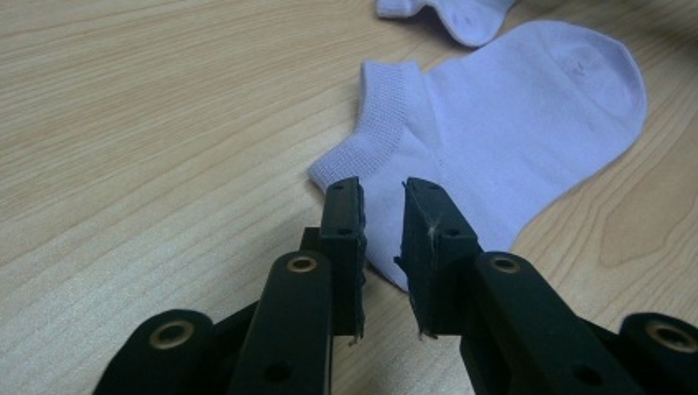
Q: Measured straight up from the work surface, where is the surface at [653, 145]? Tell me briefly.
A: Relative to the work surface, the height of the surface at [653, 145] is 0 centimeters.
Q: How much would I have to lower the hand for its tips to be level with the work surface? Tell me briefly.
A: The tool tip's height over the work surface is 2 centimeters.
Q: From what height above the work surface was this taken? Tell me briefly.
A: The lens's height over the work surface is 12 centimeters.
